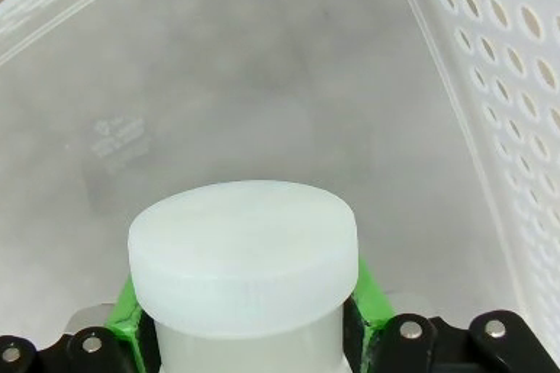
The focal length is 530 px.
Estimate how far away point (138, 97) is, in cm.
14.3
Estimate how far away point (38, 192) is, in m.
0.153
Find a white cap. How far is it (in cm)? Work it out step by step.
Location: (245, 259)
Opposite edges: (131, 272), (357, 247)
Span in pixels = √((357 - 131)² + (272 - 247)²) = 227 px
Physical span ≈ 5.5 cm
Distance from the camera = focal length × physical span / span in pixels = 530 × 5.5 / 227 = 12.8 cm
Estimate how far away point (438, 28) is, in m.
0.139
